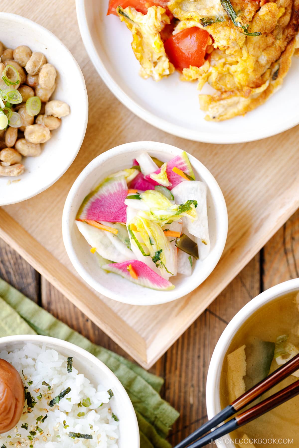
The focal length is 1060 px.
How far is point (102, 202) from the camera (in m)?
0.635
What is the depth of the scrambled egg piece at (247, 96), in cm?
64.3
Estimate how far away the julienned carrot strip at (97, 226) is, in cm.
63.5
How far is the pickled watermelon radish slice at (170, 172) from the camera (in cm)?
62.9
